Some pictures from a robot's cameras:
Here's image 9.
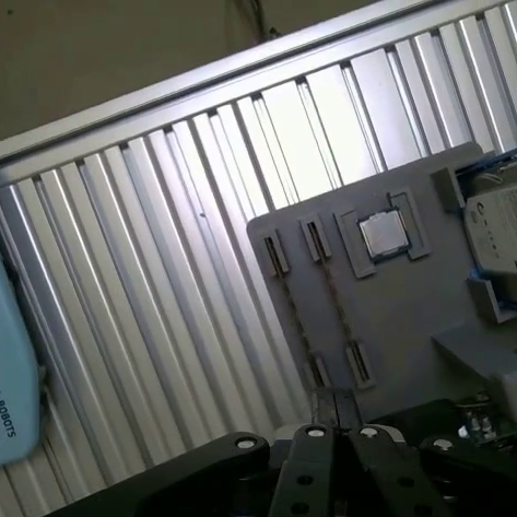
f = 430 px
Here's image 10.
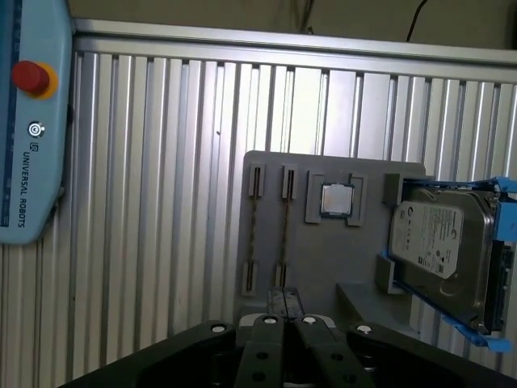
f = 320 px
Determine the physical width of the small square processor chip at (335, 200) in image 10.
About 3.4 centimeters across.
